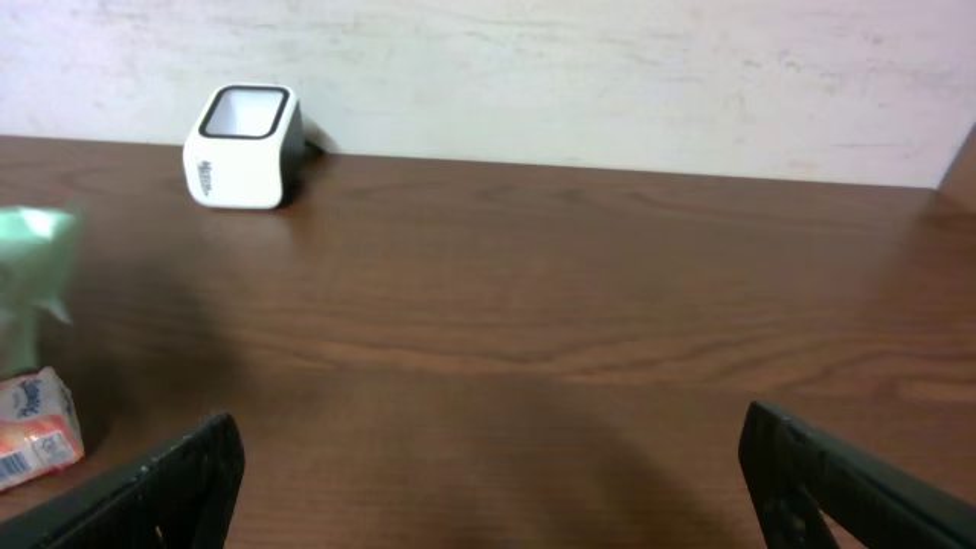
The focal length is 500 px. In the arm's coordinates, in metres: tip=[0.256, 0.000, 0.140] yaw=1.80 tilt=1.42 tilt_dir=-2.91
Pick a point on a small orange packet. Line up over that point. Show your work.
Small orange packet: pixel (32, 427)
Going straight down, the gripper lands: below the picture
Gap right in the picture: about -0.214 m
Gap up in the picture: about 0.095 m
Picture right, in the arm's axes = (cos(yaw), sin(yaw)) = (cos(1.80), sin(1.80)) = (-0.227, 0.974)
Picture up, in the arm's axes = (-sin(yaw), cos(yaw)) = (-0.974, -0.227)
Move = gap right * picture right + gap up * picture up = -0.214 * (-0.227, 0.974) + 0.095 * (-0.974, -0.227) = (-0.044, -0.230) m
Goal = tip + move = (0.256, 0.000) + (-0.044, -0.230) = (0.212, -0.230) m
Length of the move = sqrt((-0.044)^2 + (-0.230)^2) = 0.234 m
Lined up already (within 0.02 m)? 0.234 >= 0.02, so no
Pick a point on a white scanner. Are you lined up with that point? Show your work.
White scanner: pixel (243, 147)
Going straight down, the gripper lands: below the picture
Gap right in the picture: about -0.214 m
Gap up in the picture: about 0.364 m
Picture right, in the arm's axes = (cos(yaw), sin(yaw)) = (cos(1.80), sin(1.80)) = (-0.227, 0.974)
Picture up, in the arm's axes = (-sin(yaw), cos(yaw)) = (-0.974, -0.227)
Move = gap right * picture right + gap up * picture up = -0.214 * (-0.227, 0.974) + 0.364 * (-0.974, -0.227) = (-0.306, -0.291) m
Goal = tip + move = (0.256, 0.000) + (-0.306, -0.291) = (-0.050, -0.291) m
Length of the move = sqrt((-0.306)^2 + (-0.291)^2) = 0.422 m
Lined up (within 0.02 m)? 0.422 >= 0.02, so no
